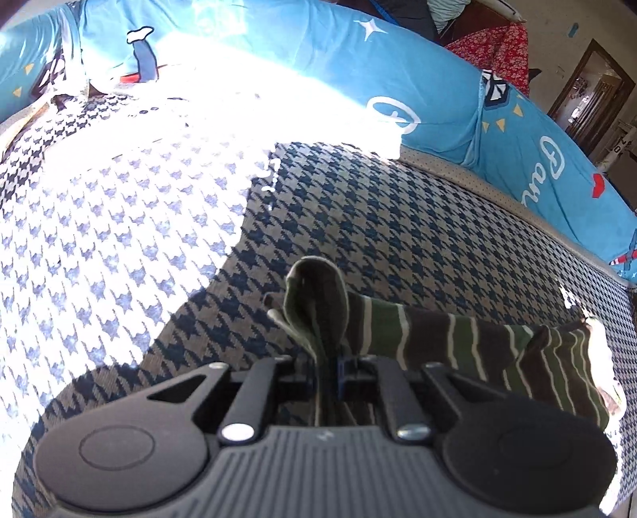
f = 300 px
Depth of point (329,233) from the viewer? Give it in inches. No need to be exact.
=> 10 inches
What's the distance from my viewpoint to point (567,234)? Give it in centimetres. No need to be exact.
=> 47 centimetres
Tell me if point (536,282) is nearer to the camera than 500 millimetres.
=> yes
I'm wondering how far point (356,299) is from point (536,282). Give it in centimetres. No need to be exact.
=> 30 centimetres
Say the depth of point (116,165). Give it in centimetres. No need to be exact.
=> 23 centimetres
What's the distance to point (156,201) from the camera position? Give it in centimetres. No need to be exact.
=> 22 centimetres
